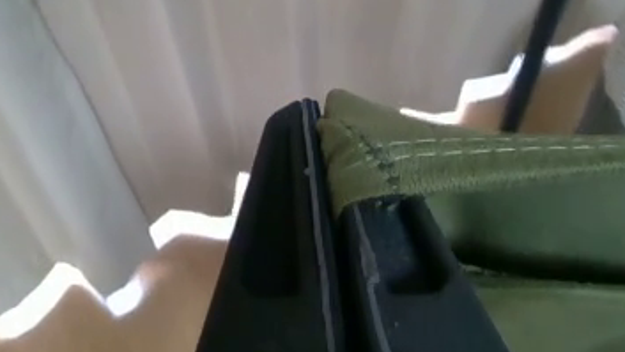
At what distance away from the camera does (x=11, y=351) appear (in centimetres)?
101.4

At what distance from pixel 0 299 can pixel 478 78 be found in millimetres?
1063

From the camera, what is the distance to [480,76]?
4.310 ft

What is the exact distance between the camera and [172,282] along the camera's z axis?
110.5 centimetres

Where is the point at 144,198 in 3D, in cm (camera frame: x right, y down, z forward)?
(-30.8, 4.0, 104.0)

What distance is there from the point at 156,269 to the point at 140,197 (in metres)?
0.170

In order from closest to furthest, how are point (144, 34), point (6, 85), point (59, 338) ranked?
point (6, 85) → point (144, 34) → point (59, 338)

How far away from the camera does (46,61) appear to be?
0.709 m

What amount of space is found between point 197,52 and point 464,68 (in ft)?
2.098

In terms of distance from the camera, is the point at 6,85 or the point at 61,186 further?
the point at 61,186

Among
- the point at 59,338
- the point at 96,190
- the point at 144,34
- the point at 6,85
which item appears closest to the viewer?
the point at 6,85

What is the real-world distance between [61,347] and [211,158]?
43.0 cm

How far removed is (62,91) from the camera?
0.754m

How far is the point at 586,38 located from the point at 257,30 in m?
0.907

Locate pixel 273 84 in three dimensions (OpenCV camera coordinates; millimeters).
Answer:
(-70, -158, 983)

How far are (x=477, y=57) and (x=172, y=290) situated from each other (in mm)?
787

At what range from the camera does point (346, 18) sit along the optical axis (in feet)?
3.166

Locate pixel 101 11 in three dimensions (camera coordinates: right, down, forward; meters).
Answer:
(-0.277, -0.216, 0.733)

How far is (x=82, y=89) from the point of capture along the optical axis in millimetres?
794

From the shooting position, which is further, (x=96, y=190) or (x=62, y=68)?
(x=96, y=190)

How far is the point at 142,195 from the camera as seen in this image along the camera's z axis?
1.030 meters

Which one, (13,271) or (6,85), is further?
(13,271)

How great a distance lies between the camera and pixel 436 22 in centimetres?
109.1
